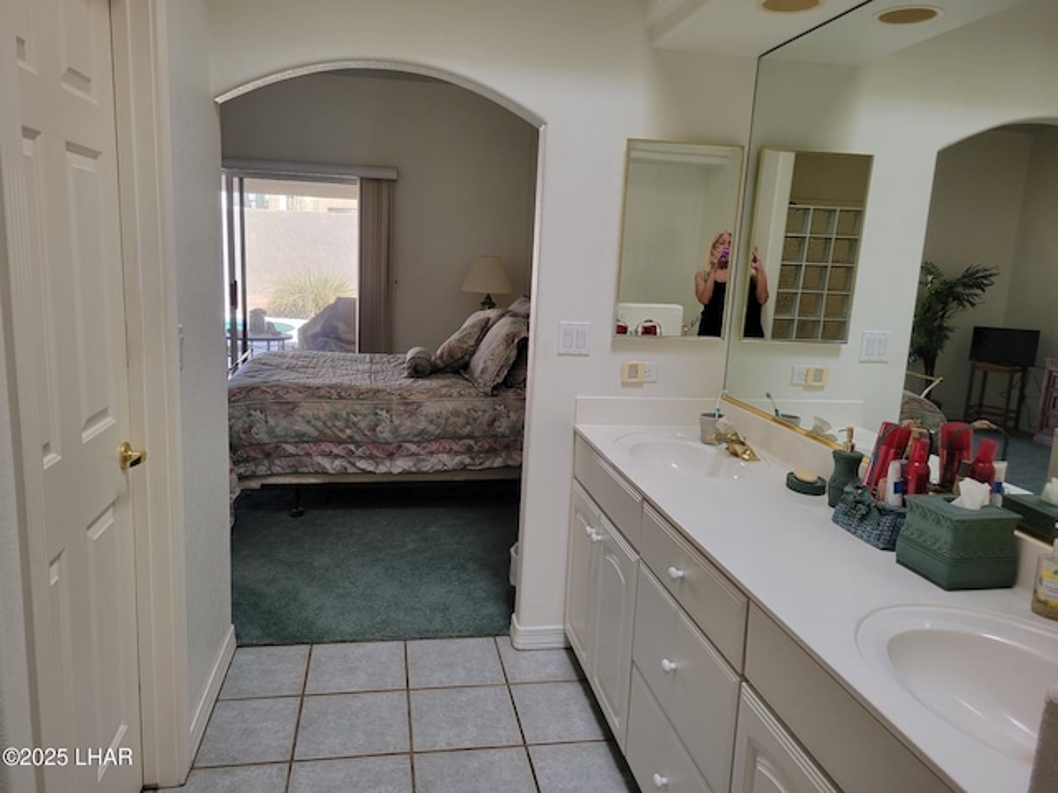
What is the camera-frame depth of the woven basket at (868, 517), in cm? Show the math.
Edge pixels: (839, 500), (899, 534)
True size parallel to the image plane: about 15.5 cm
Size in the image = sqrt((899 - 839)^2 + (534 - 500)^2) = 69 px
Focal length: about 720 px
Distance from the camera = focal length * true size / size in the image = 720 * 15.5 / 69 = 161.7 cm
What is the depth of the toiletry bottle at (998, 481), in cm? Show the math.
Edge pixels: (1000, 460), (997, 507)
True size parallel to the image plane: about 9.8 cm
Size in the image = sqrt((1000 - 997)^2 + (507 - 460)^2) = 47 px
Distance from the camera = focal length * true size / size in the image = 720 * 9.8 / 47 = 150.1 cm
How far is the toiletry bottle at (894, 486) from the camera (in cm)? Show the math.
Edge pixels: (896, 459), (893, 506)
True size parallel to the image plane: about 10.8 cm
Size in the image = sqrt((896 - 893)^2 + (506 - 459)^2) = 47 px
Distance from the camera = focal length * true size / size in the image = 720 * 10.8 / 47 = 165.4 cm
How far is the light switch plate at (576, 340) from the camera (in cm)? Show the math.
Edge pixels: (573, 320), (573, 356)
True size parallel to the image plane: about 12.6 cm
Size in the image = 356 - 320 = 36 px
Distance from the camera = focal length * true size / size in the image = 720 * 12.6 / 36 = 252.0 cm
